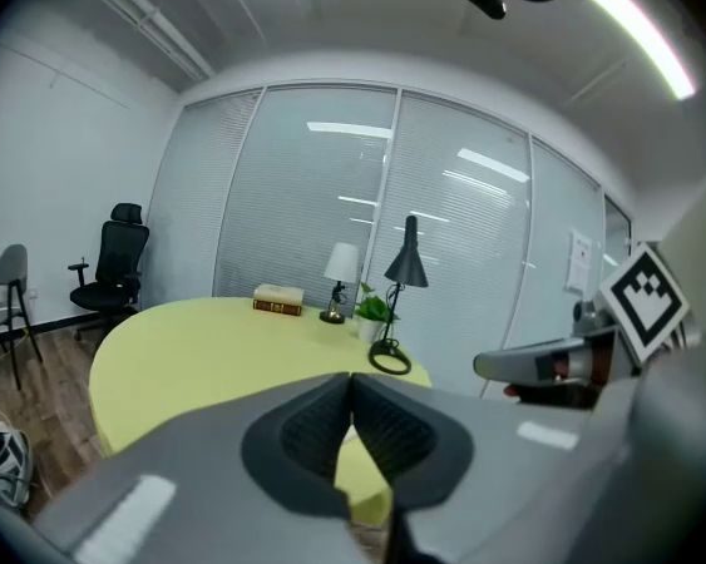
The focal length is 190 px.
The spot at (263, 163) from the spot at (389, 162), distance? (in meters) Approx. 0.846 metres
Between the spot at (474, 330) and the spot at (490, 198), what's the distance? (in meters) Approx. 0.877 metres
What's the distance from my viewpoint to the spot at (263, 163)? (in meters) Approx. 1.097 metres
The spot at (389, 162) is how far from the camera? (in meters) Approx. 1.058 metres
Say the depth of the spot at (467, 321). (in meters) Approx. 1.118 metres
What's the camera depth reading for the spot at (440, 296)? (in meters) Approx. 1.113 metres
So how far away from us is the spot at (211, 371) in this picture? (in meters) Approx. 0.328 metres
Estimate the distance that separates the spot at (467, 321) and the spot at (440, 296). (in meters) Approx. 0.258 metres
